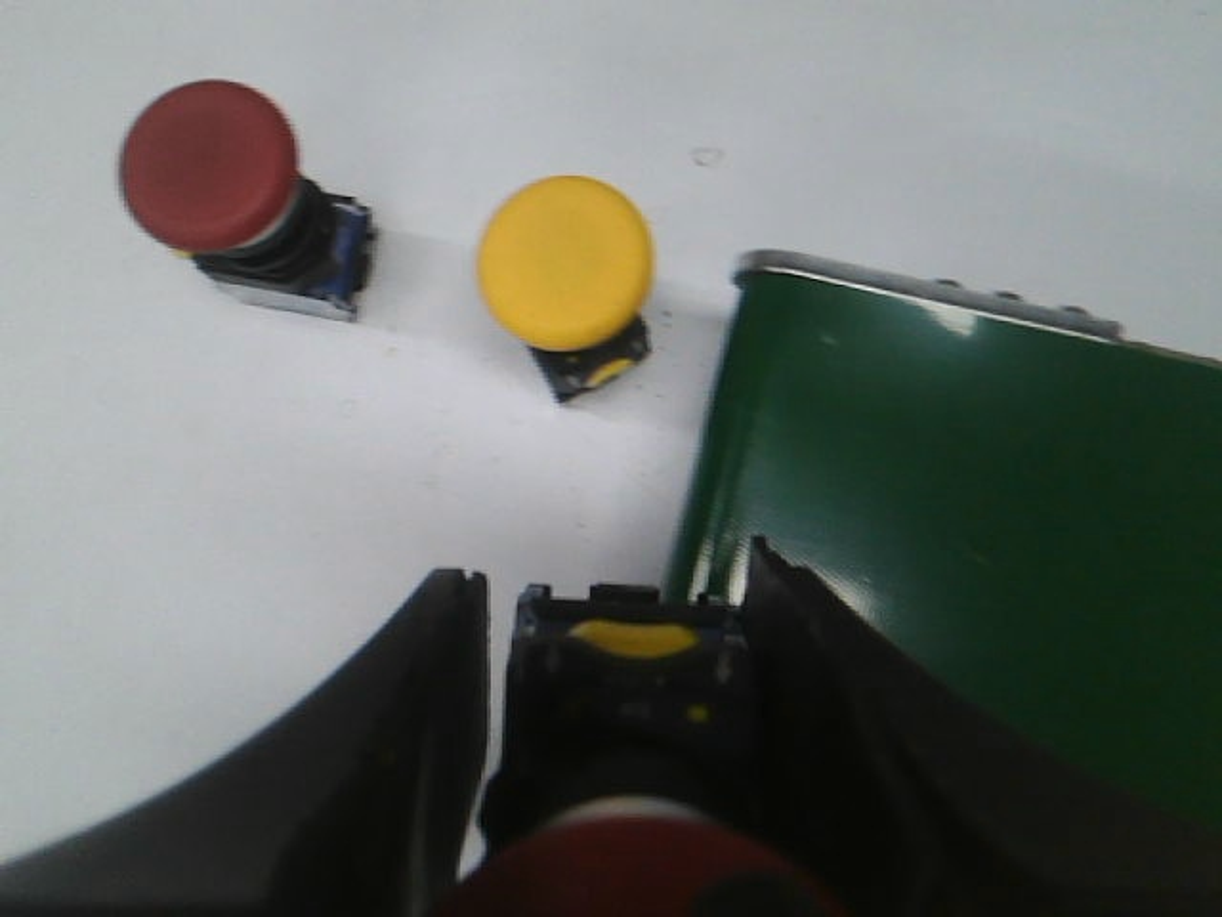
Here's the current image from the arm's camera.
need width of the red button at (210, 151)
1.5 in

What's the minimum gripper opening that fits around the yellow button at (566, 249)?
1.5 in

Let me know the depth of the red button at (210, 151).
8.0 in

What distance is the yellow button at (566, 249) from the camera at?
7.8 in

